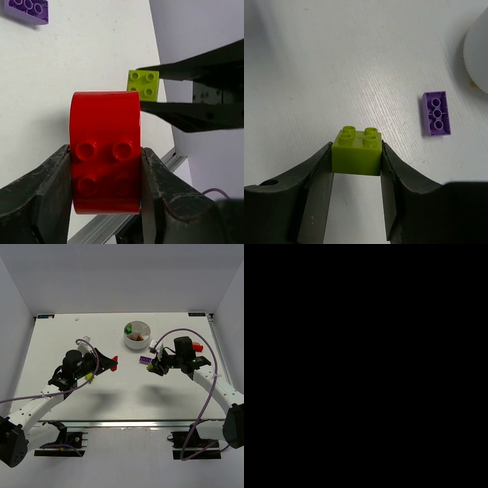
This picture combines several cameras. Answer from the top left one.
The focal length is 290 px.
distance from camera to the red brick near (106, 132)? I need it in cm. 13.2
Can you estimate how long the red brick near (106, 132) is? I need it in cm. 5.9
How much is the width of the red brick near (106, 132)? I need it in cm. 3.2
